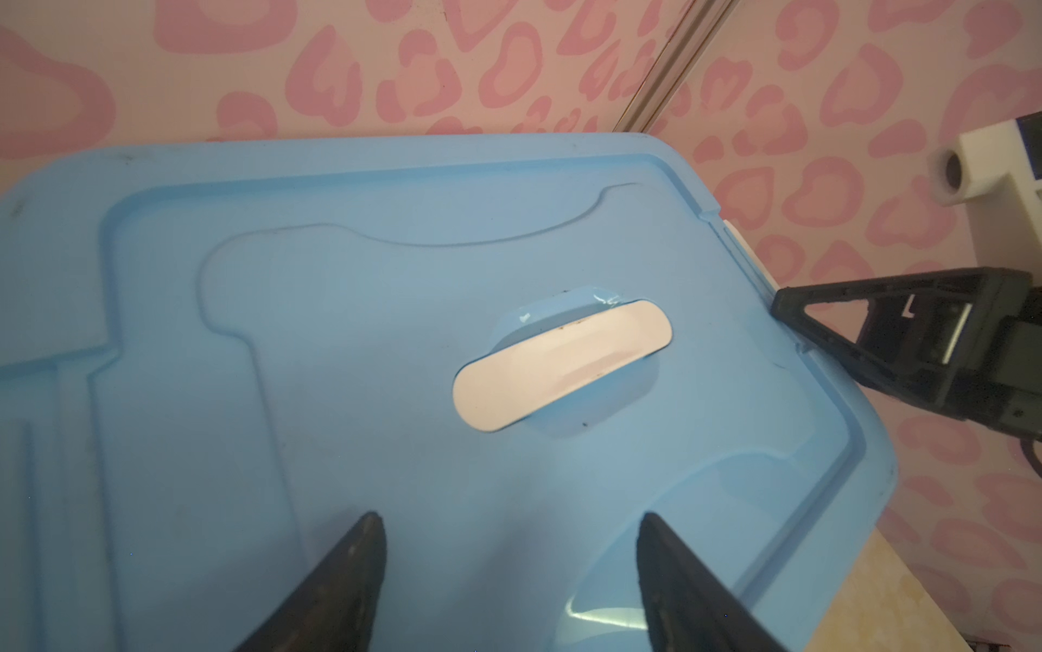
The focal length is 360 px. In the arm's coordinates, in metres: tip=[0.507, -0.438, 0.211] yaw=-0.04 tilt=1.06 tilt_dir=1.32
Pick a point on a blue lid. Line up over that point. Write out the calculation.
Blue lid: pixel (251, 300)
Where the gripper would land: (482, 540)
Offset right in the image ≈ -0.080 m
Offset up in the image ≈ 0.062 m
Image right, in the arm's axes = (cos(yaw), sin(yaw)) = (cos(-0.04), sin(-0.04)) = (0.999, -0.040)
Image up, in the arm's axes = (-sin(yaw), cos(yaw)) = (0.040, 0.999)
Move = offset right * image right + offset up * image up = -0.080 * (0.999, -0.040) + 0.062 * (0.040, 0.999) = (-0.077, 0.065) m
New position = tip + move = (0.507, -0.438) + (-0.077, 0.065) = (0.430, -0.373) m
Distance to move = sqrt((-0.077)^2 + 0.065^2) = 0.101 m
Lined up before the move (within 0.02 m)? 0.101 >= 0.02, so no
